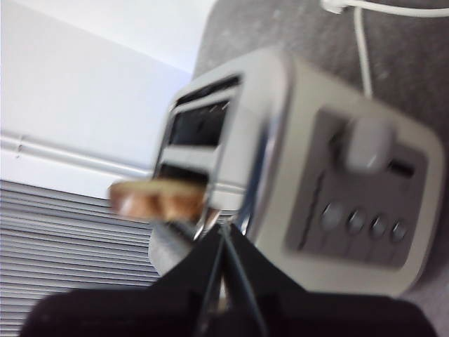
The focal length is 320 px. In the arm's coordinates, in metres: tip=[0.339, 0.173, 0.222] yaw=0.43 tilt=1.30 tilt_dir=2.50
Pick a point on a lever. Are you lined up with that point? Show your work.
Lever: pixel (365, 144)
Where the gripper would land, going straight down: (286, 244)
Offset right in the picture ≈ 0.030 m
Offset up in the picture ≈ 0.057 m
Picture right, in the arm's axes = (cos(yaw), sin(yaw)) = (cos(0.43), sin(0.43)) = (0.909, 0.417)
Picture up, in the arm's axes = (-sin(yaw), cos(yaw)) = (-0.417, 0.909)
Move = offset right · picture right + offset up · picture up = 0.030 · (0.909, 0.417) + 0.057 · (-0.417, 0.909) = (0.004, 0.064) m
Target = tip + move = (0.339, 0.173) + (0.004, 0.064) = (0.343, 0.237) m
Length of the move = √(0.004² + 0.064²) = 0.064 m
Lined up (within 0.02 m)? 0.064 ≥ 0.02, so no
